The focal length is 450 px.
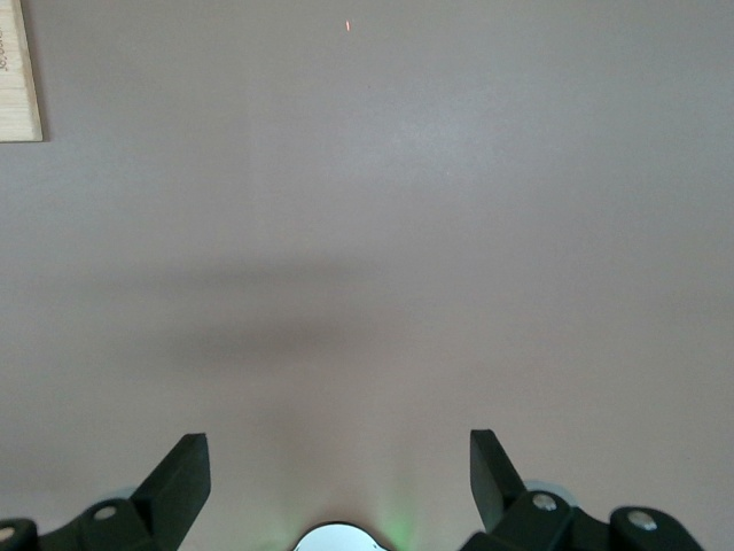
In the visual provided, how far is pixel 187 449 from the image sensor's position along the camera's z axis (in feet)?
0.447

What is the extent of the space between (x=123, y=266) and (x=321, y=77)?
38.3 centimetres

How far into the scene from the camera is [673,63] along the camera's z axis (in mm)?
584

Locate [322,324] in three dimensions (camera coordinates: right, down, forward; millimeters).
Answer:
(-68, 68, 648)

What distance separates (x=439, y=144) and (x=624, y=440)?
0.537m

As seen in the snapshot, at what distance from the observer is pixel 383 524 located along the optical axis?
0.712 m

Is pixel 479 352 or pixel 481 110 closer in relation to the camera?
pixel 481 110

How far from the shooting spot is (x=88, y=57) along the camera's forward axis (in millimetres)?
576

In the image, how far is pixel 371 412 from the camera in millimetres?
674

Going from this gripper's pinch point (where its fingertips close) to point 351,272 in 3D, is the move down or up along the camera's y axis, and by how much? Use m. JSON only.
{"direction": "up", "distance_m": 0.066}

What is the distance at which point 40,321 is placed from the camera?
0.643m

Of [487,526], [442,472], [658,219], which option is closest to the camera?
[487,526]

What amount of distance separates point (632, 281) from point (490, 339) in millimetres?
221

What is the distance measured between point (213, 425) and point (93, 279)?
0.277 m

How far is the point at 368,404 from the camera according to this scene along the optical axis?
26.46 inches

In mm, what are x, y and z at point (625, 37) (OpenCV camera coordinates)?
(336, -315, 577)

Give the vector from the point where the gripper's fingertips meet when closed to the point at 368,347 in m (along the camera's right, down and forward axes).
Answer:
(0.009, 0.043, 0.491)

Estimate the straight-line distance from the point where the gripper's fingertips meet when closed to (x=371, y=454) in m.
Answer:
0.566

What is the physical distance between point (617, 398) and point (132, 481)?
76.6cm

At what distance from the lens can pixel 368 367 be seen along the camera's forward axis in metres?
0.661

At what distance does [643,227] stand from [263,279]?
0.546 m

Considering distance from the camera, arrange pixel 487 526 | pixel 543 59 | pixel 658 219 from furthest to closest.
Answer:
pixel 658 219 > pixel 543 59 > pixel 487 526

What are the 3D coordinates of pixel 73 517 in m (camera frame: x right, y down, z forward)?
(-0.474, 0.384, 0.704)

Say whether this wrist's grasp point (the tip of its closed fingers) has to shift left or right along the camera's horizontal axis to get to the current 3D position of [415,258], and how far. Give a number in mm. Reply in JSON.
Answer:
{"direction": "right", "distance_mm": 76}

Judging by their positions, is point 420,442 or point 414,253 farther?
point 420,442

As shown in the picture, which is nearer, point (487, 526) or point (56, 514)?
point (487, 526)

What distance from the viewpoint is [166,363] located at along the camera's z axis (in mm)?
657
